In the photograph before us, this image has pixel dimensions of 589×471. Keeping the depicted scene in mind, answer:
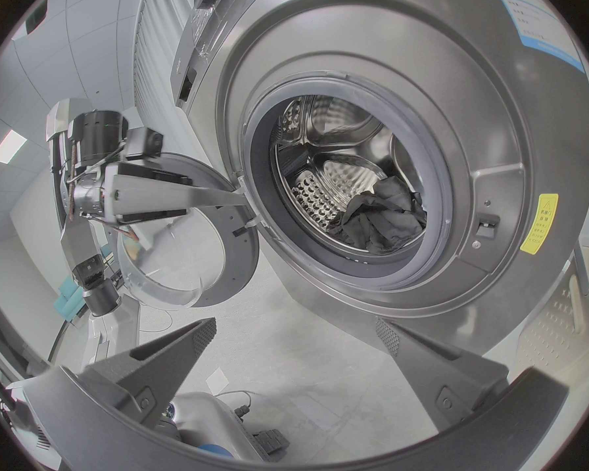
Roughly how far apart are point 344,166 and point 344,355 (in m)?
0.572

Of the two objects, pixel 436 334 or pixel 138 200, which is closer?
pixel 138 200

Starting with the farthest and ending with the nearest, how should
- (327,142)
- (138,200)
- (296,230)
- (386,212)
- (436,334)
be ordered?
(327,142) → (296,230) → (386,212) → (436,334) → (138,200)

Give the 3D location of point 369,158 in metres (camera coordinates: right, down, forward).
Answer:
(0.194, -0.198, 0.399)

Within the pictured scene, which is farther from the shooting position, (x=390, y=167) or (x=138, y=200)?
(x=390, y=167)

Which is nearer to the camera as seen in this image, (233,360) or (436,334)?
(436,334)

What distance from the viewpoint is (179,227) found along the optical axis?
333mm

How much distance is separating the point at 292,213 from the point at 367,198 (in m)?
0.167

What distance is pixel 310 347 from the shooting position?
1.658 feet

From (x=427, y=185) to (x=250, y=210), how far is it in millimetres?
333

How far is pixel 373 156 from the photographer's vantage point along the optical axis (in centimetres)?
38.5

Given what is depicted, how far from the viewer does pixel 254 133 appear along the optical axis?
22.1 cm

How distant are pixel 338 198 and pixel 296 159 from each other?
0.187m

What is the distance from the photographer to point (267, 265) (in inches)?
37.71

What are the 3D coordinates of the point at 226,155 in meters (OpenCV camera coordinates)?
(-0.137, -0.162, 0.313)

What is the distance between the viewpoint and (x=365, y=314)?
12.98 inches

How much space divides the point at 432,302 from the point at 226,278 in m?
0.445

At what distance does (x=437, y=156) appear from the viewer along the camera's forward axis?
0.100 meters

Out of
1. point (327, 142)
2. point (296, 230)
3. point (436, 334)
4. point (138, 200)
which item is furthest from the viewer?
point (327, 142)

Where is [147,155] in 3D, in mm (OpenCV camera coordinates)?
(-145, -78, 125)

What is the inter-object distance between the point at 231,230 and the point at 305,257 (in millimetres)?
176

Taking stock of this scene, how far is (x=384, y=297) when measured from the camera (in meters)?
0.260

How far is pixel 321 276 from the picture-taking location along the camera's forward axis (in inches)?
15.18
